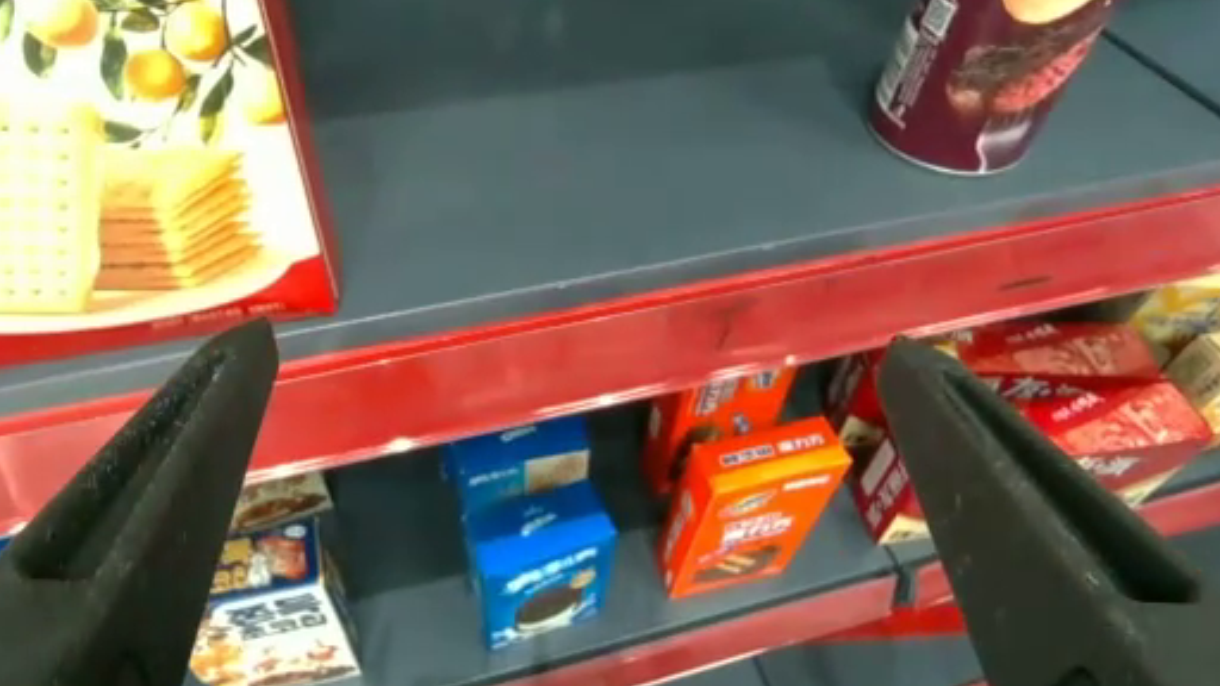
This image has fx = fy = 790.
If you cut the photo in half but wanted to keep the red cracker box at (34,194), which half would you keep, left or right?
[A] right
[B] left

[B] left

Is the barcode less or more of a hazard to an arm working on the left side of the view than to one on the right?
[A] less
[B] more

[A] less

